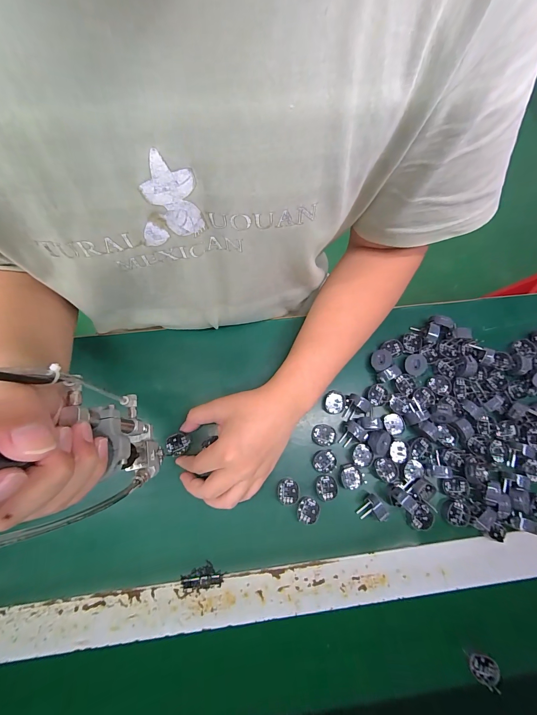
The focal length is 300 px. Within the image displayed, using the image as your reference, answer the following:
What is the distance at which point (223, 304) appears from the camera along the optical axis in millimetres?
333

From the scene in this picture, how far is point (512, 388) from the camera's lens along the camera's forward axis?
388 millimetres

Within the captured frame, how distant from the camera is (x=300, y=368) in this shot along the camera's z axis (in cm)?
33.0

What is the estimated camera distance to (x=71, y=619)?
314 millimetres

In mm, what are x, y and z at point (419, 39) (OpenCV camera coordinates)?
(82, -174, 163)

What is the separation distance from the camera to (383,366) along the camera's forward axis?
0.376 metres

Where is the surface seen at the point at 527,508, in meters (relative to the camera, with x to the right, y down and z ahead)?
(0.301, 0.176, 0.346)

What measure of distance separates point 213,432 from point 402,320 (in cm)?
29.9

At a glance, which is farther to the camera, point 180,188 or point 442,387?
point 442,387

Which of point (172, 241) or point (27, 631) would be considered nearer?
point (172, 241)

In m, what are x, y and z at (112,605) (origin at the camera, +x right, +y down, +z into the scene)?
(-0.168, 0.267, 0.320)

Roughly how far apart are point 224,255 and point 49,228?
128 millimetres

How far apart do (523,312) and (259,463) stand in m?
0.448

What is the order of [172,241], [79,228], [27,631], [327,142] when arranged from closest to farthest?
1. [327,142]
2. [79,228]
3. [172,241]
4. [27,631]

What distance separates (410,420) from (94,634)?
422 millimetres

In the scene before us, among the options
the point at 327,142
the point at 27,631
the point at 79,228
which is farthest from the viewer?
the point at 27,631

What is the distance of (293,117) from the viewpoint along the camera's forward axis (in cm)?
17.6

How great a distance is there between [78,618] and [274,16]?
514 mm

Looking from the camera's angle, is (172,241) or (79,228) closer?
(79,228)

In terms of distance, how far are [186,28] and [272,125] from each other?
0.192 feet

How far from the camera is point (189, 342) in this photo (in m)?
0.394

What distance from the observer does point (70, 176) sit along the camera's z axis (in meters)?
0.183

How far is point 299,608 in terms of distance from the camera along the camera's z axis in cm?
32.6
